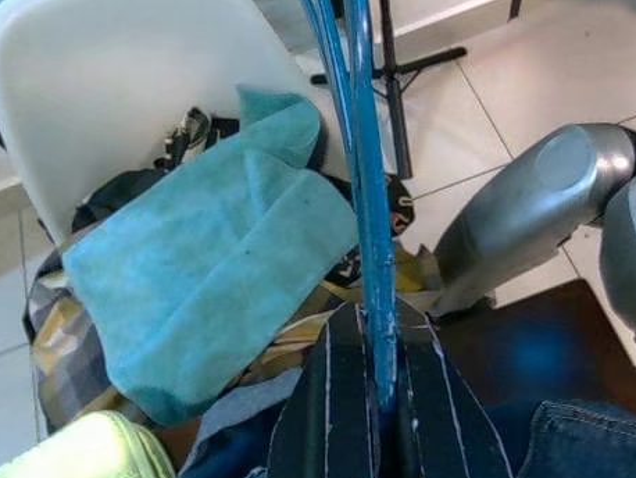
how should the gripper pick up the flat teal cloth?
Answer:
pinch a loose edge or raised fold and lift it slowly so the stuff underneath doesn't come with it.
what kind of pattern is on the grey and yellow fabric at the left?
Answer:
it has a checked pattern of grey, yellow and dark squares.
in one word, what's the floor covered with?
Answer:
tiles
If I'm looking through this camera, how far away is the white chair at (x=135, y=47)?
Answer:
About 54.5 cm
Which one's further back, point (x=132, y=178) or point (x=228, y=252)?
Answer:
Point (x=132, y=178)
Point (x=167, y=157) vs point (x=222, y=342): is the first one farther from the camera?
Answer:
Yes
